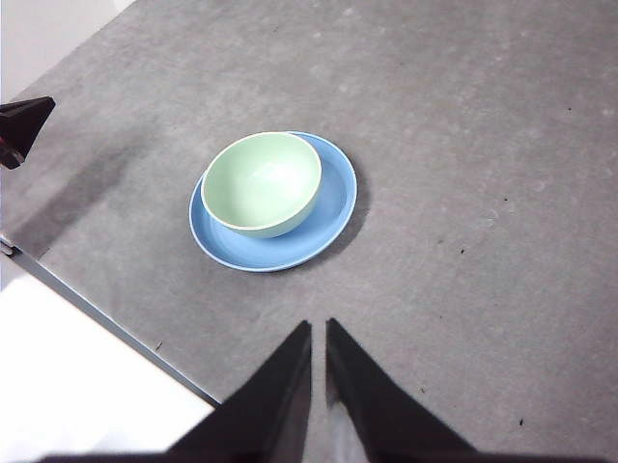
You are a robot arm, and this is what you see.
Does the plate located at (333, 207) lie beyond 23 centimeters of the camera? Yes
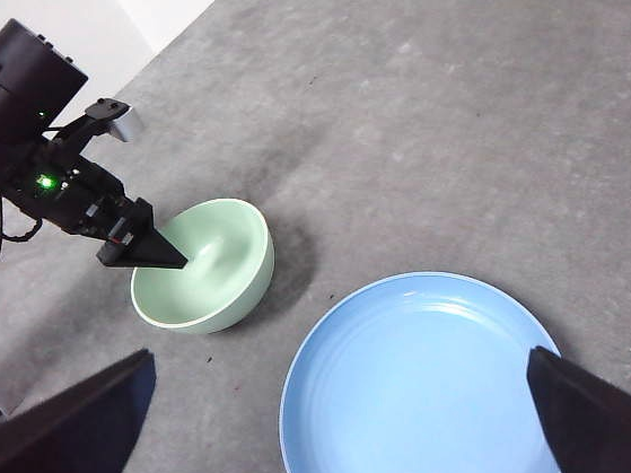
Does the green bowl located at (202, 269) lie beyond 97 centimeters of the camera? No
